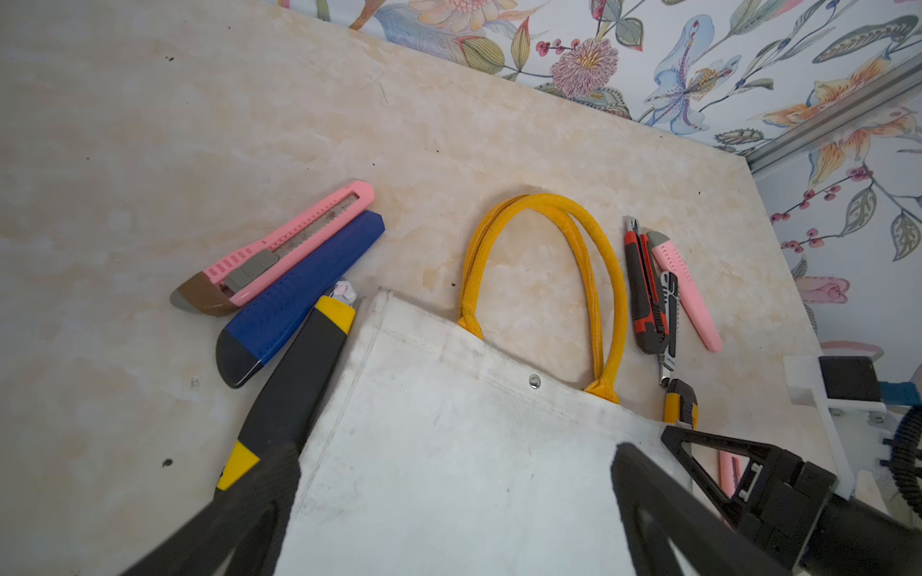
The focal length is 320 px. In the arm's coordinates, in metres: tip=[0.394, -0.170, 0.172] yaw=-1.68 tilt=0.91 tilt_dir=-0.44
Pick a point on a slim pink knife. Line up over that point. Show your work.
Slim pink knife: pixel (687, 293)
Going straight down, the gripper lands at: (375, 436)
Error right in the picture ≈ 0.369 m
Error up in the picture ≈ 0.143 m
Picture right, in the arm's axes = (cos(yaw), sin(yaw)) = (cos(-1.68), sin(-1.68)) = (-0.109, -0.994)
Picture up, in the arm's axes = (-sin(yaw), cos(yaw)) = (0.994, -0.109)
Move = error right × picture right + error up × picture up = 0.369 × (-0.109, -0.994) + 0.143 × (0.994, -0.109) = (0.102, -0.382) m
Goal = tip + move = (0.394, -0.170) + (0.102, -0.382) = (0.496, -0.552) m
Length of the move = √(0.102² + (-0.382)²) = 0.395 m
Lined up before the move (within 0.02 m)? 0.395 ≥ 0.02, so no
